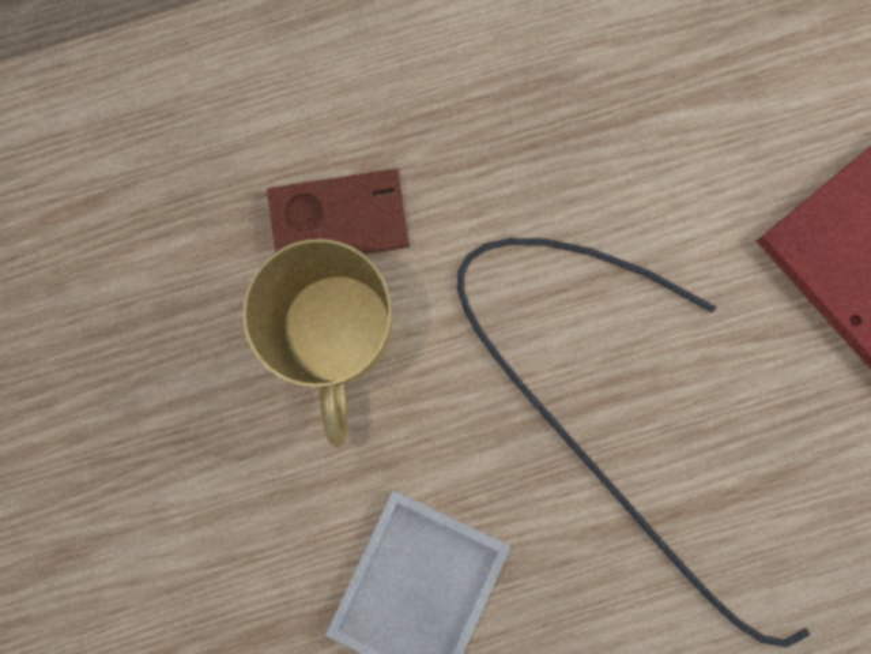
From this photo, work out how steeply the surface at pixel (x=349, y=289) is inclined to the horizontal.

Around 0°

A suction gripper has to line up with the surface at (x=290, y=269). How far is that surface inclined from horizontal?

Around 86°

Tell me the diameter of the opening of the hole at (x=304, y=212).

Around 3 cm

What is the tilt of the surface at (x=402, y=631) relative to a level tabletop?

Around 0°

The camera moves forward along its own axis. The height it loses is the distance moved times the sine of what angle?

Around 83°

